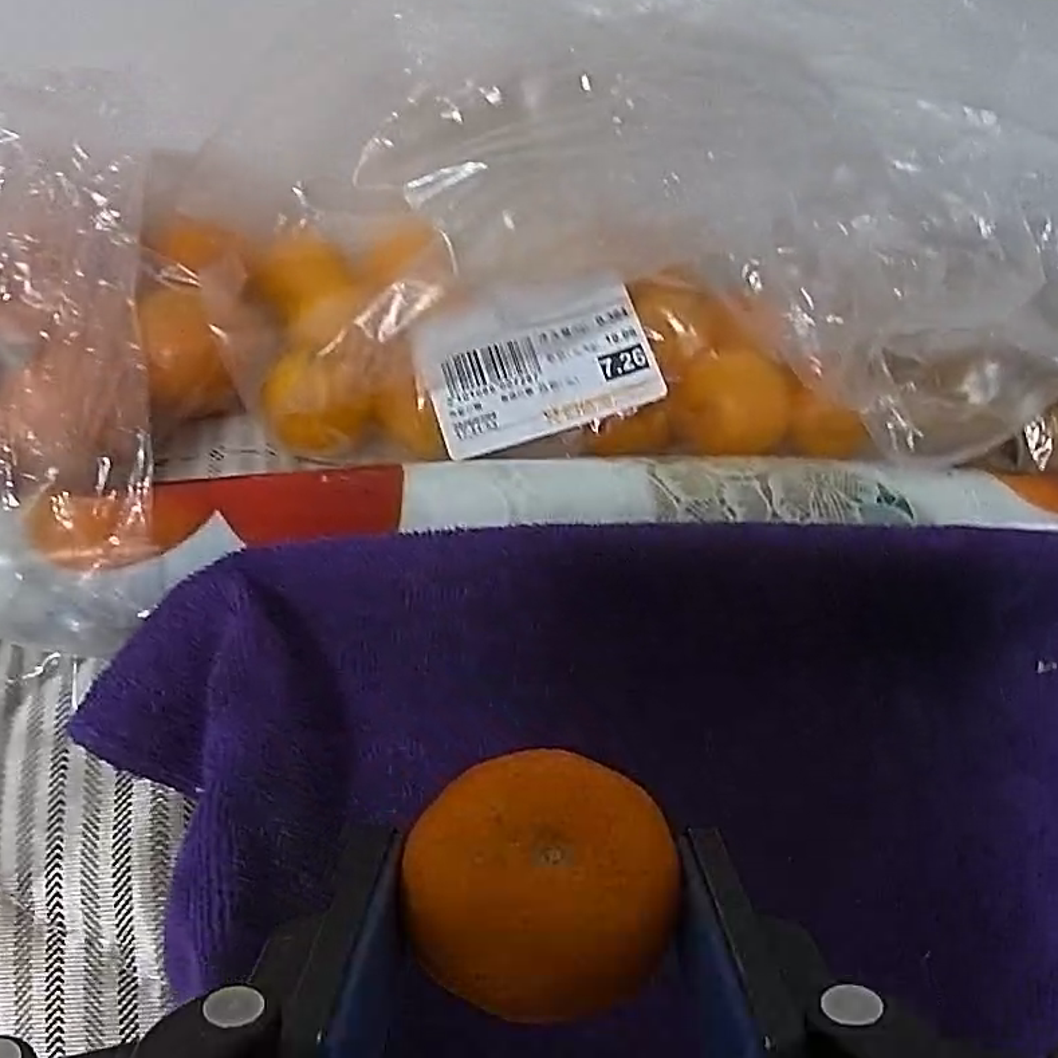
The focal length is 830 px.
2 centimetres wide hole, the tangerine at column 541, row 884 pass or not no
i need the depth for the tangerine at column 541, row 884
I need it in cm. 10 centimetres or so.
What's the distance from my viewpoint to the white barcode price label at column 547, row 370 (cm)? Maybe 20 centimetres.
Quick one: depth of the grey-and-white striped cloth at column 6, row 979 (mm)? Its depth is about 129 millimetres.
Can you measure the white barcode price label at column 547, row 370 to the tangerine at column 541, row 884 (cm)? Around 14 centimetres, point to point.
